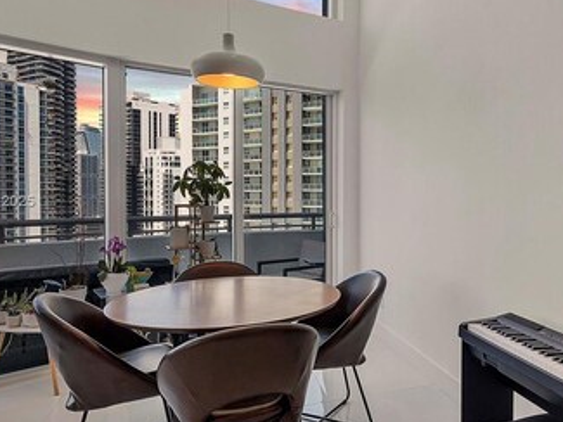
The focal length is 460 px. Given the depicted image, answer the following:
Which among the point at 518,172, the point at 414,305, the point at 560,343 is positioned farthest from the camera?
the point at 414,305

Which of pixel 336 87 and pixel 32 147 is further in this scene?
pixel 336 87

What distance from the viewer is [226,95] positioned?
179 inches

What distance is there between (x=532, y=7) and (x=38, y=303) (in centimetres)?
281

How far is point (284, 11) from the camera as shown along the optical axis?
4.51 metres

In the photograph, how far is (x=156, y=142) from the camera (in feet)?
14.1

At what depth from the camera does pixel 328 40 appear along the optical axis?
469cm

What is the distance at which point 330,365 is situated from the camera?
2.42 metres

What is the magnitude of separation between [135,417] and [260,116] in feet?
9.27

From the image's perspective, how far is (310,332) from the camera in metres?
1.86

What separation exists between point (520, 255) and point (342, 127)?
2.76 meters

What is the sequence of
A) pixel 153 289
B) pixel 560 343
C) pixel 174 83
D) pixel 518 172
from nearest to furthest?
1. pixel 560 343
2. pixel 518 172
3. pixel 153 289
4. pixel 174 83

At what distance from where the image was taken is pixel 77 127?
4.01 m

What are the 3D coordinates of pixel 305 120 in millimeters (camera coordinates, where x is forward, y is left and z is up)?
(4911, -301, 964)

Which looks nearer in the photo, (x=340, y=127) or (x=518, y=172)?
(x=518, y=172)

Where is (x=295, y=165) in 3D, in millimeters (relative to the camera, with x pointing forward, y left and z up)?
(4882, -192, 483)

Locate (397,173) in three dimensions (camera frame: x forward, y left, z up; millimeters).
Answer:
(3945, -1045, 329)

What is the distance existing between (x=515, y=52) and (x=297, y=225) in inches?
116

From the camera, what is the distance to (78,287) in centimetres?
386

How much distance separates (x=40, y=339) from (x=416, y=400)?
2.92 m

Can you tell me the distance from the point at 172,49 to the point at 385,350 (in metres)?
3.15

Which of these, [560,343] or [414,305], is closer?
[560,343]

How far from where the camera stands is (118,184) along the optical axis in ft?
13.5
